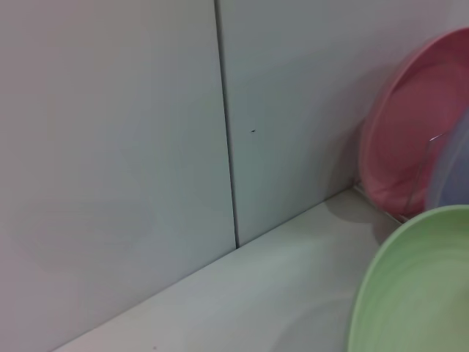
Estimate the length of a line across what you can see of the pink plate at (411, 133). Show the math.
Actual span ≈ 18.1 cm
Opposite edges: (376, 205), (453, 31)
Span in pixels = √((453 − 376)² + (205 − 31)²) = 190 px
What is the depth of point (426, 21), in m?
0.486
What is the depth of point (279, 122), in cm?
42.9
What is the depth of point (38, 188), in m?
0.318
